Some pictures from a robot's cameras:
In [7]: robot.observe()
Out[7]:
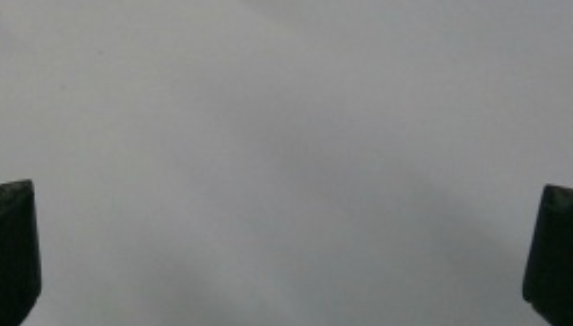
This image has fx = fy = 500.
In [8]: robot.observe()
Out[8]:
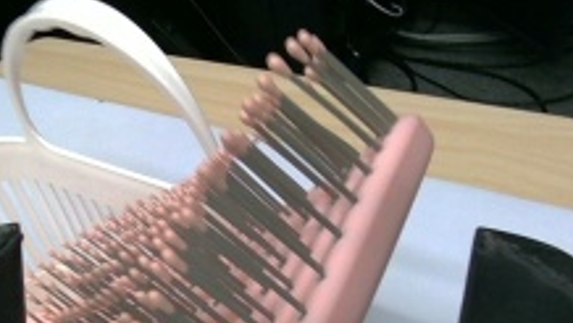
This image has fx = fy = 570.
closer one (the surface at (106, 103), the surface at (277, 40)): The surface at (106, 103)
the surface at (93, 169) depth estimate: 19 cm
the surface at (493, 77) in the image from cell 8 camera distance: 156 cm
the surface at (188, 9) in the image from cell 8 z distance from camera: 135 cm
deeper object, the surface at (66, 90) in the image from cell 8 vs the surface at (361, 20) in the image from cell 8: The surface at (361, 20) in the image from cell 8
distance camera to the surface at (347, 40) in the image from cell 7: 21 cm
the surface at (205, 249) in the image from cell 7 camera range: 16 cm
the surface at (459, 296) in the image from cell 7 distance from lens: 15 cm
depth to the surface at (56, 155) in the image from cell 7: 18 cm
